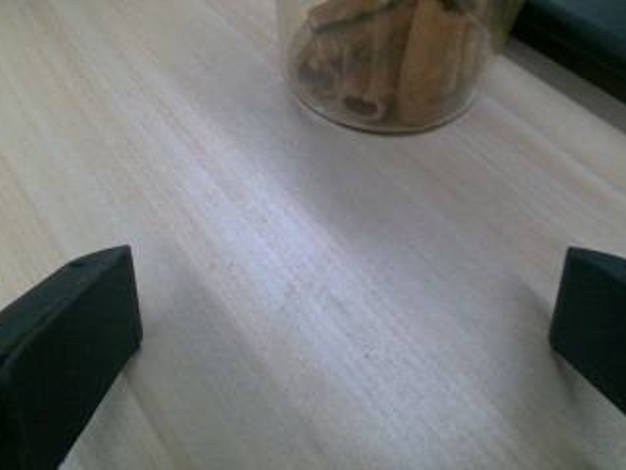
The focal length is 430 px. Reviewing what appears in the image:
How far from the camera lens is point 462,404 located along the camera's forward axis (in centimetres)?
9.1

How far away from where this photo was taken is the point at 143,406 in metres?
0.089

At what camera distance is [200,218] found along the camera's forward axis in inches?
4.34

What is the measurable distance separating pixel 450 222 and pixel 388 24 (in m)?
0.050

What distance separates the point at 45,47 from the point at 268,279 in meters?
0.112

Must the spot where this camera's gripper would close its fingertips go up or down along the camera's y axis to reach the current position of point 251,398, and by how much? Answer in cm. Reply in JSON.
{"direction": "down", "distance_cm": 2.9}

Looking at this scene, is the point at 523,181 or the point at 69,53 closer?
the point at 523,181

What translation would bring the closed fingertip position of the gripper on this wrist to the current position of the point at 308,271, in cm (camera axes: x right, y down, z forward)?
(-0.8, 0.2, -0.8)

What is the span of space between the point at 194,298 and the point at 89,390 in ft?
0.119

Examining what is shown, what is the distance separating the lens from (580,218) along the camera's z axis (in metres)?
0.112

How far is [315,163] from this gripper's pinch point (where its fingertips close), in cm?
2.8

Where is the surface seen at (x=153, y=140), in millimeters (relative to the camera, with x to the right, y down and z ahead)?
(-46, -27, 122)

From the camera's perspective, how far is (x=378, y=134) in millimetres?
123

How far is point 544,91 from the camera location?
0.132 meters

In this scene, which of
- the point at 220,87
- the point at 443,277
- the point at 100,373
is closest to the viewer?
the point at 100,373

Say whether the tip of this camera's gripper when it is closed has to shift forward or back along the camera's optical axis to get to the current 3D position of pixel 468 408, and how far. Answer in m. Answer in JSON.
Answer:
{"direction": "back", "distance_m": 0.022}

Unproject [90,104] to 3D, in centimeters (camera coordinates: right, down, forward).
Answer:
(-6.7, -4.0, 12.7)

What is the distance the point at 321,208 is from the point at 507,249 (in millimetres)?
48

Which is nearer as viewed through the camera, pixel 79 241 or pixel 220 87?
pixel 79 241

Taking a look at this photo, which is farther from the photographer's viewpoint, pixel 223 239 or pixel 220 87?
pixel 220 87

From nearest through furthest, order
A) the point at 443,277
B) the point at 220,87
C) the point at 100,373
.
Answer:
1. the point at 100,373
2. the point at 443,277
3. the point at 220,87

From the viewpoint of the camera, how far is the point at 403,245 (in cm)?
10.8

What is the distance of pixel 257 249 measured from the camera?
0.106m

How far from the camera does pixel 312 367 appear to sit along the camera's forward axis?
0.308ft

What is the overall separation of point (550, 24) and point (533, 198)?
0.058 meters

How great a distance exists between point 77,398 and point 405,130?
10.1 cm

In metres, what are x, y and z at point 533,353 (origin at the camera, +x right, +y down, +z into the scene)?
(0.049, 0.027, 0.096)
